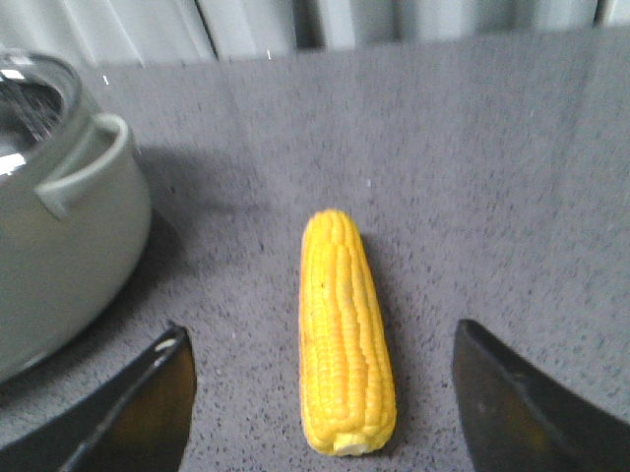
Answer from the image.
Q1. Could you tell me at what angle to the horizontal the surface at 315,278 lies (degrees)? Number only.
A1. 27

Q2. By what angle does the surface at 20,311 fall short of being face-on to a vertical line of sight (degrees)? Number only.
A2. 90

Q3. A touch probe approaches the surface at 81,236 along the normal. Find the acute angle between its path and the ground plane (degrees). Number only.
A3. 5

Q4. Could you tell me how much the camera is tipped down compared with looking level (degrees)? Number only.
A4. 46

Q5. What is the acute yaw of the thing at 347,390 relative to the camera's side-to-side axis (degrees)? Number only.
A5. 89

